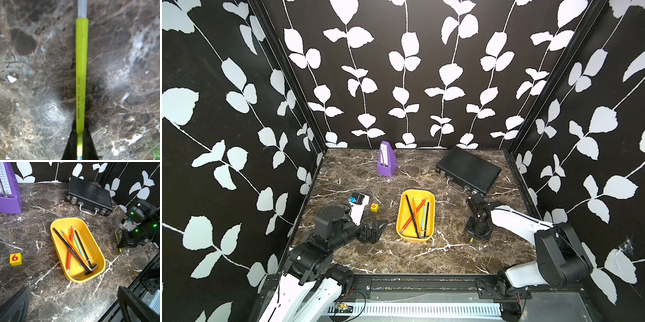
Q1. State the lateral offset of the yellow storage box at 88,234 with respect to the gripper tips.
A1. 53 mm to the right.

Q2. What distance separates the yellow storage box at 88,234 from the camera?
A2. 383 mm.

